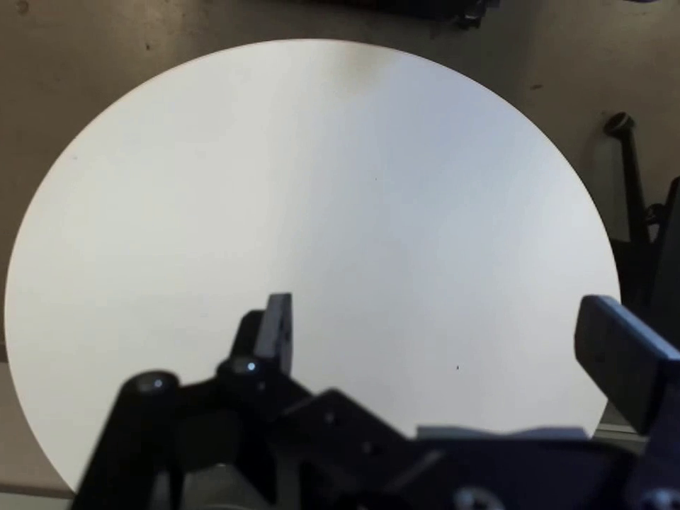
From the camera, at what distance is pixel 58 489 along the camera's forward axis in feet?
3.570

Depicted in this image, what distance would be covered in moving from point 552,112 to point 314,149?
99.4 centimetres

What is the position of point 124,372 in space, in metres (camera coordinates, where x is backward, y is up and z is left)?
(-0.794, -0.181, 0.331)

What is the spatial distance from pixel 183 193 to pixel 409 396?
17.88 inches

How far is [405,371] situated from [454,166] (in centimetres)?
31.6

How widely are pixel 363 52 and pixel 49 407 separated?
711 millimetres

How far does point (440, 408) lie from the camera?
0.813m

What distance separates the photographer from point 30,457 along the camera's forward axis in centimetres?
116.4

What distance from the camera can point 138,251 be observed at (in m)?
0.738

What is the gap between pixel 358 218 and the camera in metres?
0.726

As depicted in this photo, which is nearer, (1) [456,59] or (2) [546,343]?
(2) [546,343]

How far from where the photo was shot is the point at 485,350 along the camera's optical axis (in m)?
0.785

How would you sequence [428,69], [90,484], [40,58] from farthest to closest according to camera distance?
[40,58], [428,69], [90,484]

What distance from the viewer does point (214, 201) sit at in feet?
2.355

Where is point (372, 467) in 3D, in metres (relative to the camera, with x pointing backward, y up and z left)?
(-0.081, -0.033, -0.005)

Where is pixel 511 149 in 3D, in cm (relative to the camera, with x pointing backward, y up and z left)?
(-69.9, 14.1, -22.9)

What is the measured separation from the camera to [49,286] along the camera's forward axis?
753 mm

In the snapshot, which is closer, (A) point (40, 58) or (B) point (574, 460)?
(B) point (574, 460)

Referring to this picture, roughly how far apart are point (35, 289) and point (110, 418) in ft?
2.528

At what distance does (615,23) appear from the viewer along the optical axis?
53.93 inches

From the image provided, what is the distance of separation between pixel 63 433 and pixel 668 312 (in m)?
1.009

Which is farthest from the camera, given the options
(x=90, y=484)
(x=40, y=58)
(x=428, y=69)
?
(x=40, y=58)

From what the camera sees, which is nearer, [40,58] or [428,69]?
[428,69]
